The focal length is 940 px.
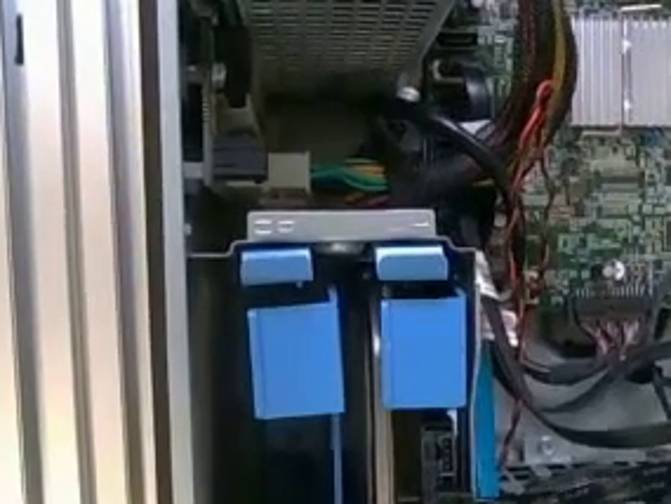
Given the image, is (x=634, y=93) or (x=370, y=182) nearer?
(x=370, y=182)

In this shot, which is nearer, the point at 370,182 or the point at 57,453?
the point at 370,182

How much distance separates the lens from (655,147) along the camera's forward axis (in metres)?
0.360

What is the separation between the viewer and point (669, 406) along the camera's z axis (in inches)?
14.43

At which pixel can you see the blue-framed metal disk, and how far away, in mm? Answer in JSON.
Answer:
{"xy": [436, 498], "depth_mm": 223}

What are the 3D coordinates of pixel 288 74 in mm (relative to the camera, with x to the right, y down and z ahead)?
(-14, -57, 307)

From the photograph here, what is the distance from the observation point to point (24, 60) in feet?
1.209

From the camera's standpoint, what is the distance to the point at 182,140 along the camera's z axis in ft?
0.751

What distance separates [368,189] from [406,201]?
12 mm

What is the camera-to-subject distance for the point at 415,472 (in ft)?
0.735

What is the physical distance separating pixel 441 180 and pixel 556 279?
87 mm

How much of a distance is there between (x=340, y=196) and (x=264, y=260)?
0.079m

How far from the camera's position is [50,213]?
367 millimetres

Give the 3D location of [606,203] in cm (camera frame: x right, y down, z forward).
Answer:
(10.6, -1.9, 35.9)

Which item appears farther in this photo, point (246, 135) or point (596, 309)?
point (596, 309)

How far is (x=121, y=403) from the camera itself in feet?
1.201

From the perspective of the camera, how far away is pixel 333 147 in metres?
0.351
